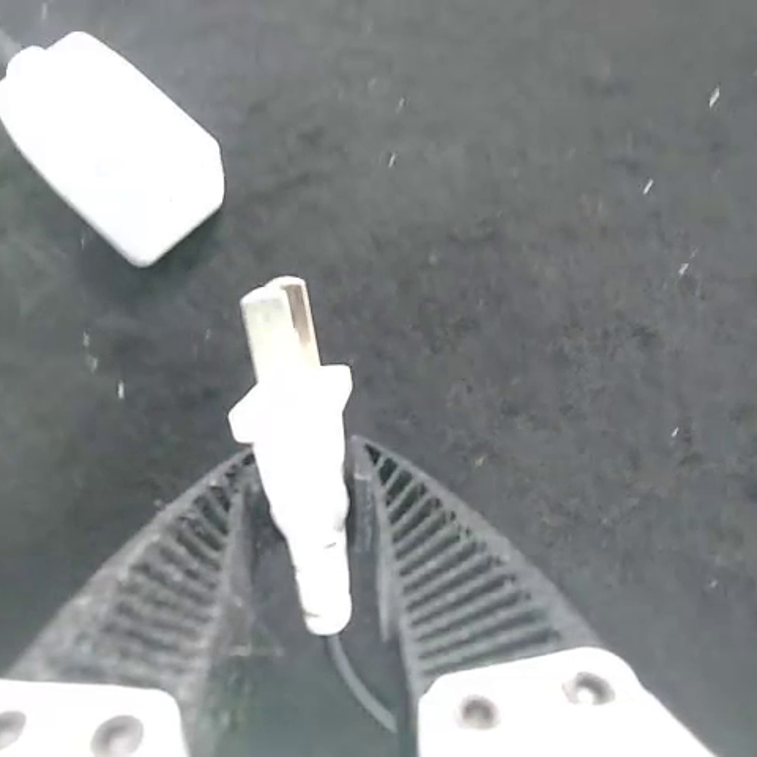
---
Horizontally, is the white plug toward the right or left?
left
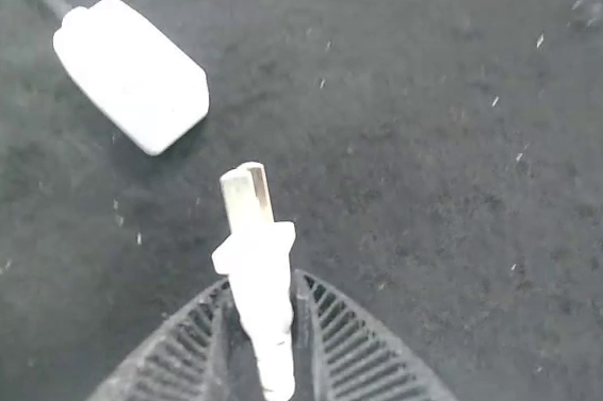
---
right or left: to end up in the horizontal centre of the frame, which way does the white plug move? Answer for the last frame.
right
